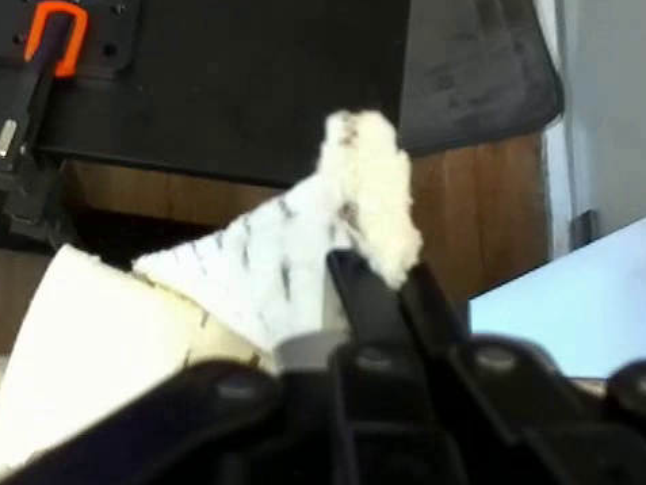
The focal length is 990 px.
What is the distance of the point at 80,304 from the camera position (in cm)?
17.1

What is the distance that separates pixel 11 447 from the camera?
168 mm

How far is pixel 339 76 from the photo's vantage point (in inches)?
22.43

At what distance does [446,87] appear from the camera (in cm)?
150.9

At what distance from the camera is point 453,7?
1537mm

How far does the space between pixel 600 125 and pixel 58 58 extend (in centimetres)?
104.5

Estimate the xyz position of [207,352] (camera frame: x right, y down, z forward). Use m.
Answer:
(-0.020, 0.019, 0.170)

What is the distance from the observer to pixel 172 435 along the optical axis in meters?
0.11

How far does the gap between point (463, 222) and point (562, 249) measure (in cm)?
14.1

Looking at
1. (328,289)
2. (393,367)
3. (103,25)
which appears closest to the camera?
(393,367)

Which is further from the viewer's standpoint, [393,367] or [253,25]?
[253,25]

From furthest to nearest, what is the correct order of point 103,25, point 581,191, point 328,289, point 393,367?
1. point 581,191
2. point 103,25
3. point 328,289
4. point 393,367

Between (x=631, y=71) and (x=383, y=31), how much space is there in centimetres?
86.0

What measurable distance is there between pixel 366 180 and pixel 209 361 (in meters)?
0.06

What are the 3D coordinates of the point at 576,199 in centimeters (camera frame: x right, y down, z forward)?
(35.7, -6.3, 148.1)

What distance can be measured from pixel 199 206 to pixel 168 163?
88.0cm

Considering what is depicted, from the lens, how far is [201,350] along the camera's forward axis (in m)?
0.17

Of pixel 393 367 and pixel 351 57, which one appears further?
pixel 351 57

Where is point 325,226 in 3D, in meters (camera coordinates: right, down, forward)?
(0.000, -0.003, 0.175)

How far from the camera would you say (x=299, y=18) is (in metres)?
0.57

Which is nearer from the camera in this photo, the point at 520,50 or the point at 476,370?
the point at 476,370

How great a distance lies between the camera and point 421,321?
145 millimetres

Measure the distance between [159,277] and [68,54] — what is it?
0.39 m
